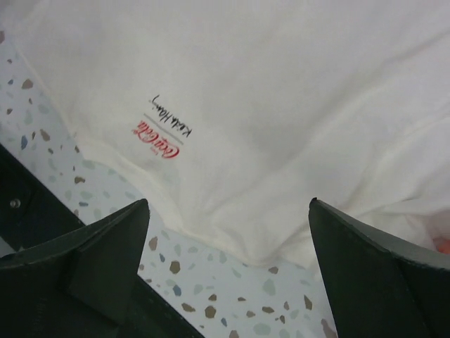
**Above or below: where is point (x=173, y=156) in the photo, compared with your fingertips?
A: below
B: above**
B: above

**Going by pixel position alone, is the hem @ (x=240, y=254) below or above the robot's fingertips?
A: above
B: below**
B: below

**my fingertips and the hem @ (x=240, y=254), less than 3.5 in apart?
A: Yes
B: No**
B: No

